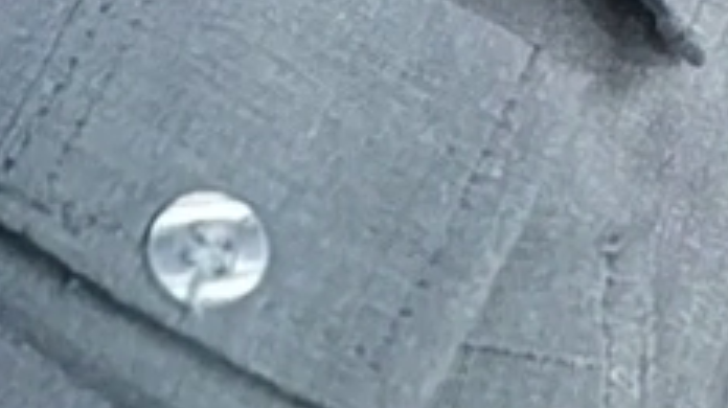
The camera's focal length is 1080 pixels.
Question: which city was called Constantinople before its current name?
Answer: Istanbul

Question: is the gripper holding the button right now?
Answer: no, nothing is gripping it

Question: width of the pale button at [205, 246]? I need it in cm. Tell me briefly.
Answer: Just about 1.2 cm.

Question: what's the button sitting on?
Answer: a stitched piece of fabric

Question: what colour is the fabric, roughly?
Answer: greyish blue

